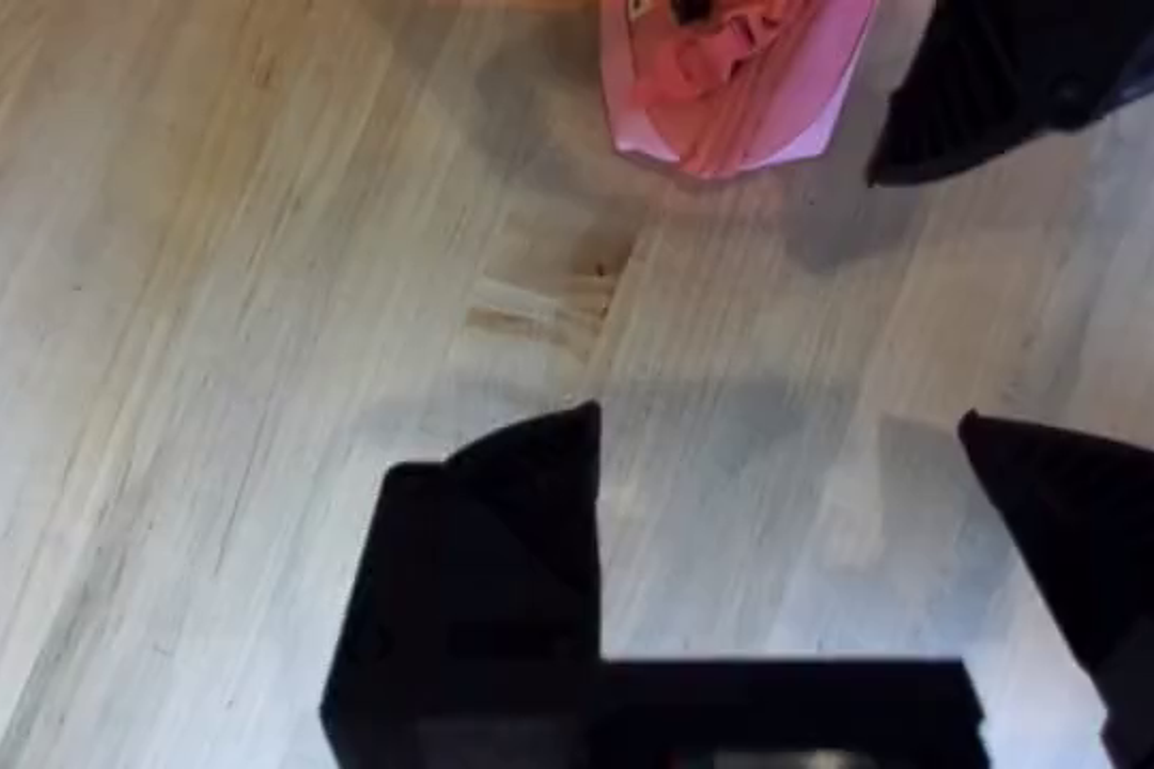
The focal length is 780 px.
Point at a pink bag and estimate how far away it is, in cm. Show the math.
Pixel: (727, 84)
Edge pixels: (605, 89), (845, 89)
Apparent span = 845 − 605 = 240 px
Actual span ≈ 7.9 cm
Depth = focal length × actual span / apparent span = 780 × 7.9 / 240 = 25.7 cm
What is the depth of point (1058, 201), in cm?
27.3
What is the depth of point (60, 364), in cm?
27.4
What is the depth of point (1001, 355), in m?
0.268
